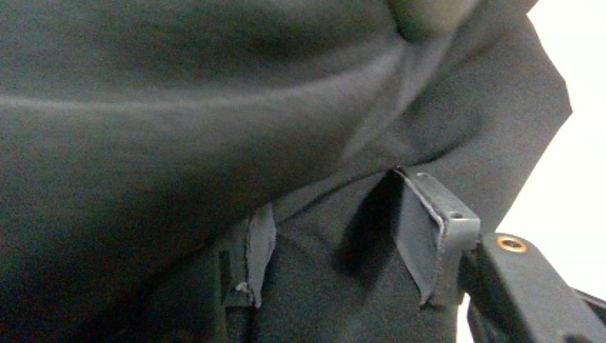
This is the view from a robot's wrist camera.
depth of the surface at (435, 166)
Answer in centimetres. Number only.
12.8

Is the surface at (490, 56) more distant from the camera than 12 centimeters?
yep

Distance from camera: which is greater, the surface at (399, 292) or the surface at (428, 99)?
surface at (428, 99)

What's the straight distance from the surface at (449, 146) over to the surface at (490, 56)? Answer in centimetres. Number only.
6.6

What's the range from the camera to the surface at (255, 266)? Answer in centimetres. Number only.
8.4

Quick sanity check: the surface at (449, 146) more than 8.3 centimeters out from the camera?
yep

